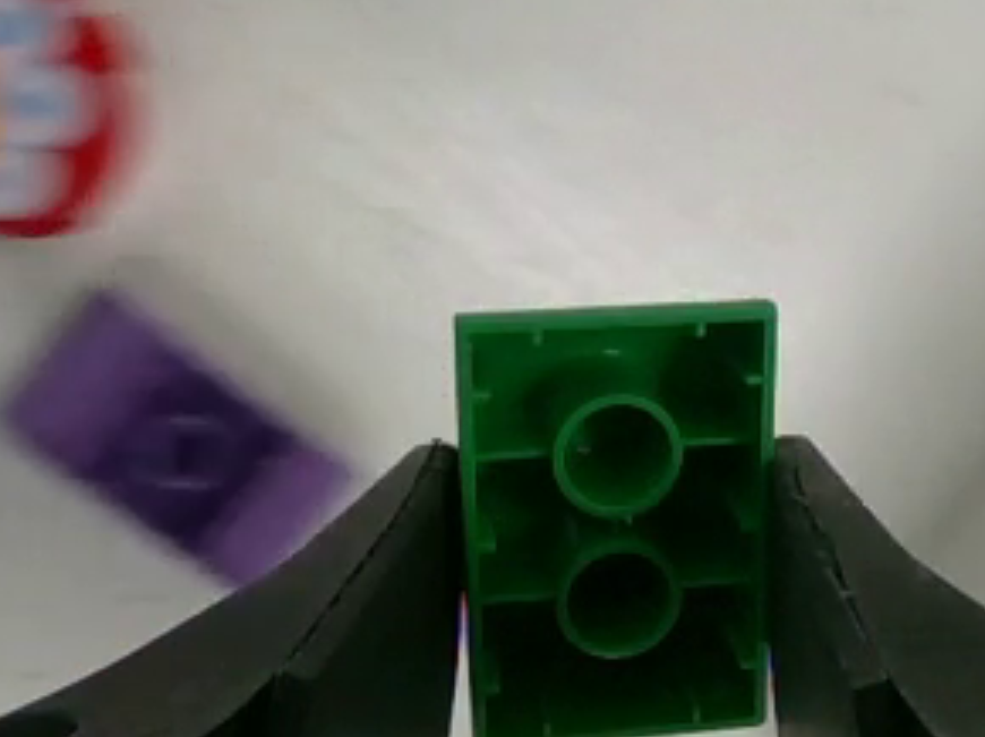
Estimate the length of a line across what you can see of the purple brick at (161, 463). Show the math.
True span: about 2.9 cm
Edges: (125, 512), (225, 379)
Span in pixels = sqrt((225 - 125)^2 + (512 - 379)^2) = 166 px
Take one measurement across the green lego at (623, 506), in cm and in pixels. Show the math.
True span: about 4.6 cm
Edges: (614, 310), (634, 734)
Span in pixels = sqrt((634 - 614)^2 + (734 - 310)^2) = 424 px
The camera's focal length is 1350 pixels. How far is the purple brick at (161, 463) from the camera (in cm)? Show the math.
Distance = focal length * true span / span in pixels = 1350 * 2.9 / 166 = 23.6 cm
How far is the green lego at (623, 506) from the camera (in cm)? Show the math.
Distance = focal length * true span / span in pixels = 1350 * 4.6 / 424 = 14.6 cm
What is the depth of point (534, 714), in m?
0.14
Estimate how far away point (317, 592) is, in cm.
9.9
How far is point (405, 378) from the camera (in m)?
0.28
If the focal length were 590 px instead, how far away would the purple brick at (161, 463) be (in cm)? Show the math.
Distance = focal length * true span / span in pixels = 590 * 2.9 / 166 = 10.3 cm
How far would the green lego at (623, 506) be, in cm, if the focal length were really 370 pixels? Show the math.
Distance = focal length * true span / span in pixels = 370 * 4.6 / 424 = 4.0 cm
